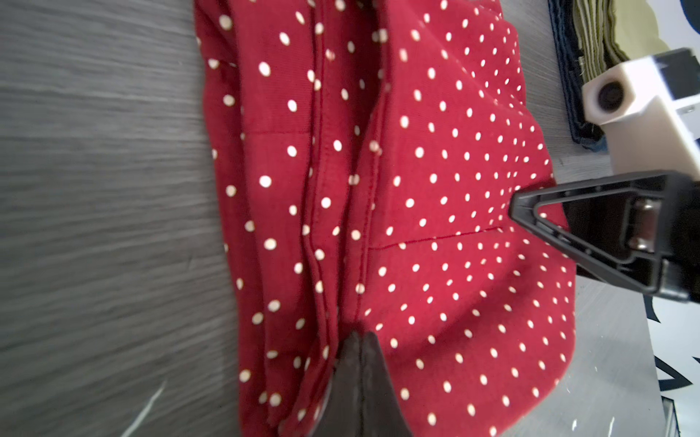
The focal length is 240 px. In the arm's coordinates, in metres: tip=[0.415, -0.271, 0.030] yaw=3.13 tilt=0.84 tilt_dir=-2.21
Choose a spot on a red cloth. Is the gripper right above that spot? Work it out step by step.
Red cloth: at (454, 227)
Where the gripper would land: (338, 340)
Error right in the picture: about 0.062 m
Error up in the picture: about 0.048 m
Picture right, in the arm's axes = (cos(yaw), sin(yaw)) = (cos(3.13), sin(3.13)) = (-1.000, 0.012)
Picture up, in the arm's axes = (-sin(yaw), cos(yaw)) = (-0.012, -1.000)
Move = error right * picture right + error up * picture up = 0.062 * (-1.000, 0.012) + 0.048 * (-0.012, -1.000) = (-0.063, -0.047) m
New position = tip + move = (0.415, -0.271) + (-0.063, -0.047) = (0.352, -0.318) m
Distance to move = sqrt((-0.063)^2 + (-0.047)^2) = 0.079 m
Lined up (within 0.02 m)? 0.079 >= 0.02, so no
